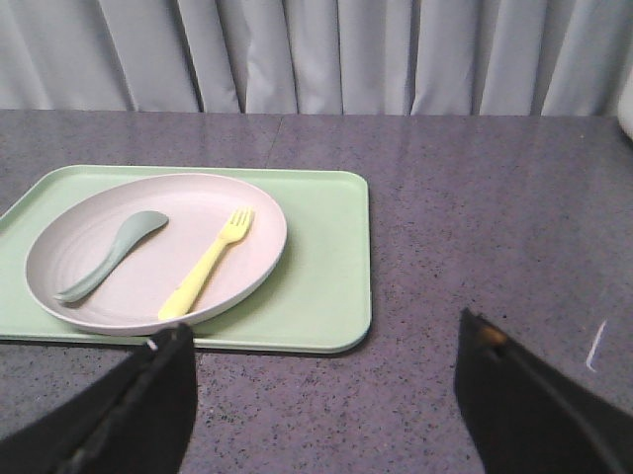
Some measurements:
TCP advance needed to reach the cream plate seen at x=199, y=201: 40.1 cm.
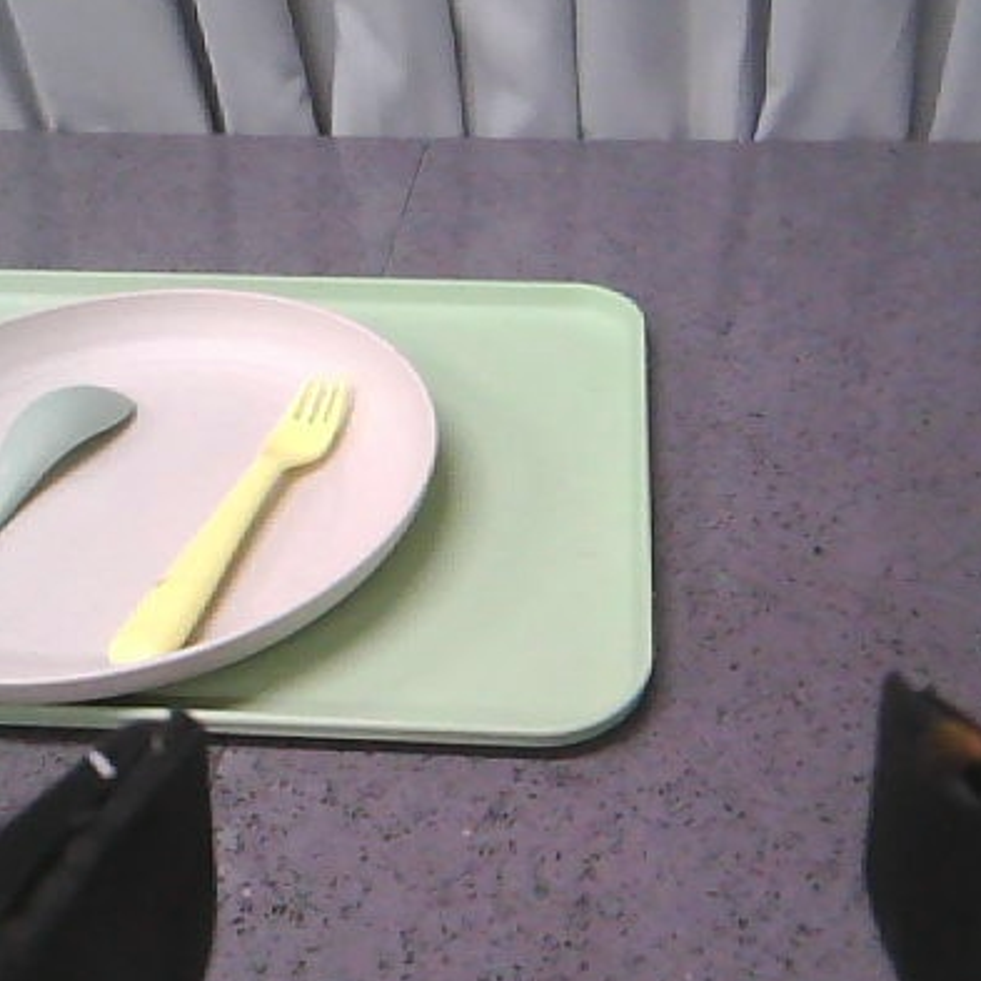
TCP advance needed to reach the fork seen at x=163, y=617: 25.3 cm.
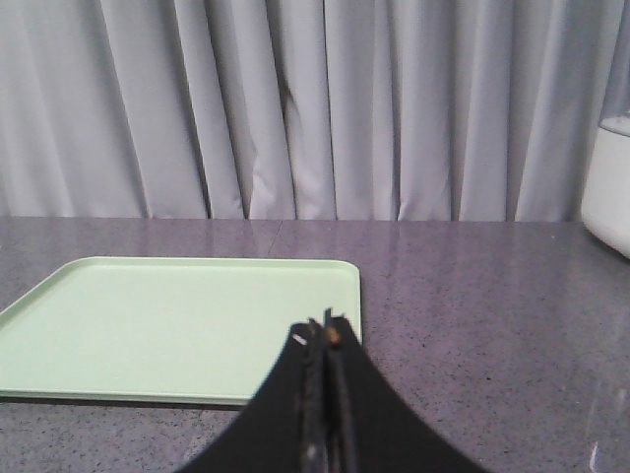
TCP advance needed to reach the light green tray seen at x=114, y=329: 32.5 cm.
